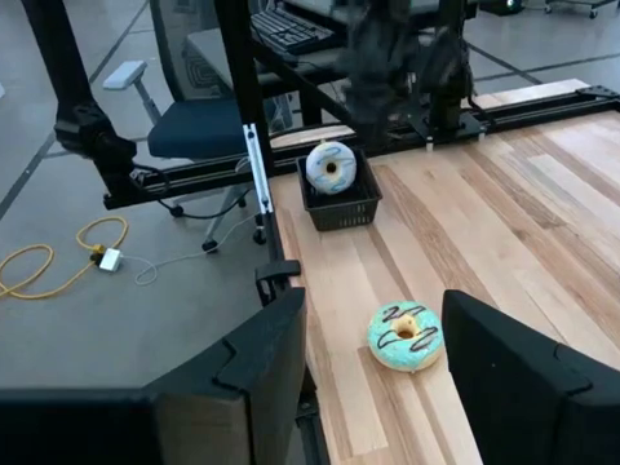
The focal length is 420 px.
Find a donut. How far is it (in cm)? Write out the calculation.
Location: (406, 340)
Endpoints: (405, 301), (405, 371)
Apparent size = 371 - 301 = 70 px
True size ≈ 7.8 cm
Distance from the camera = focal length · true size / apparent size = 420 · 7.8 / 70 = 46.8 cm
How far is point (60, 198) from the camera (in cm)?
258.0
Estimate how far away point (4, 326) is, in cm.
179.7
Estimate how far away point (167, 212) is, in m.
2.367
